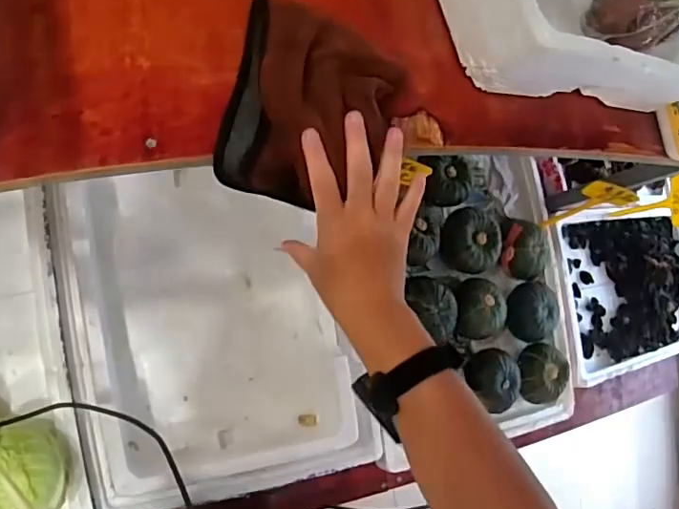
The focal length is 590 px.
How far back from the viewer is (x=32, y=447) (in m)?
0.604

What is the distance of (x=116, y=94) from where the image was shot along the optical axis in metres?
0.426

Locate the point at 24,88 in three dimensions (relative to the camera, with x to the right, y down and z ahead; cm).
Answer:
(-23.4, -13.7, 39.3)

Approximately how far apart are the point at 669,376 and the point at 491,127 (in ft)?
3.745

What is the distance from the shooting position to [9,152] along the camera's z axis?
386 millimetres

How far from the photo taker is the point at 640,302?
4.010 ft

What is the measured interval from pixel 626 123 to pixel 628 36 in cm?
12.4

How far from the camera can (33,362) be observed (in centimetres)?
73.4

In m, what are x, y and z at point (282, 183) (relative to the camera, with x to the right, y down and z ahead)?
(-0.045, -0.057, 0.473)

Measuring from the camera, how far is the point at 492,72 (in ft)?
1.765

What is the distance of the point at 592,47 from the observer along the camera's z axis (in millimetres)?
509

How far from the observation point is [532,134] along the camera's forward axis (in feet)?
1.985

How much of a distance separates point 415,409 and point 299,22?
0.322m

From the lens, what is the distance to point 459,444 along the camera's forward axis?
0.407 m

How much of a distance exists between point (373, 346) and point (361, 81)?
22.0 centimetres

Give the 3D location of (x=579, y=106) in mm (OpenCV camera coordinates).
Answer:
(287, -179, 641)
